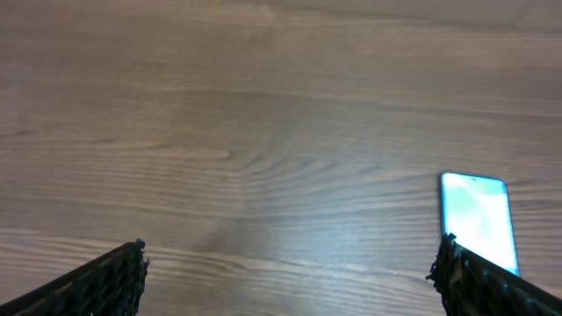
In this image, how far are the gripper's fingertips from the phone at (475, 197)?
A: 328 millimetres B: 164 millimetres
A
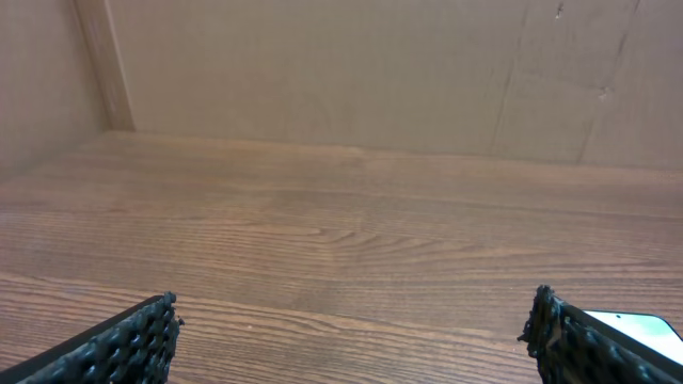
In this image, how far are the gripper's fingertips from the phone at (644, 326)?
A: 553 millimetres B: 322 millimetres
B
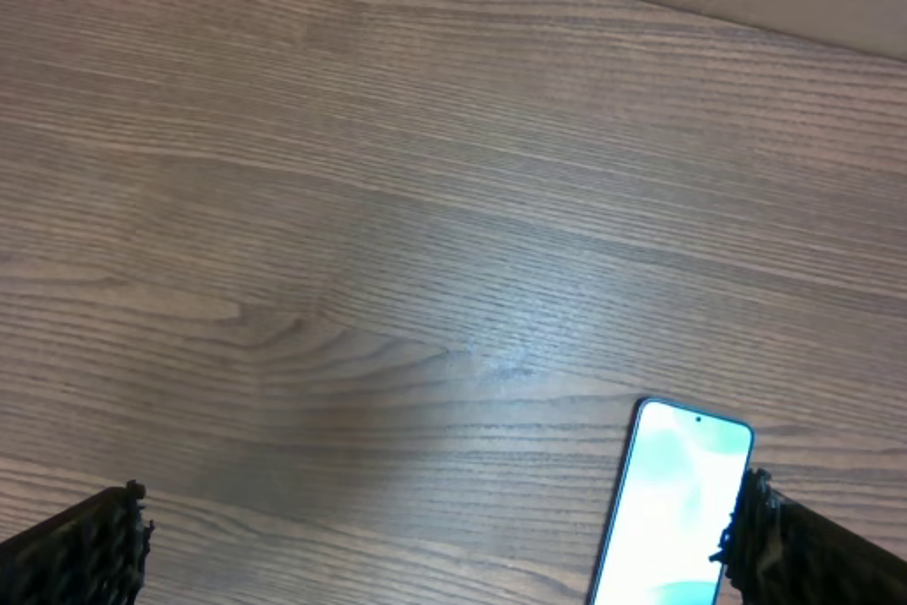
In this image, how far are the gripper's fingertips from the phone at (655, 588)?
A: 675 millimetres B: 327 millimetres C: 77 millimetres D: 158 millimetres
B
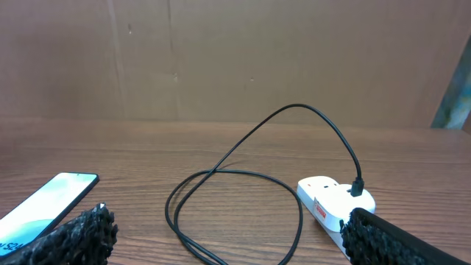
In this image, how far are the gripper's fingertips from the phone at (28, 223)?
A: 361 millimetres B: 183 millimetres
A
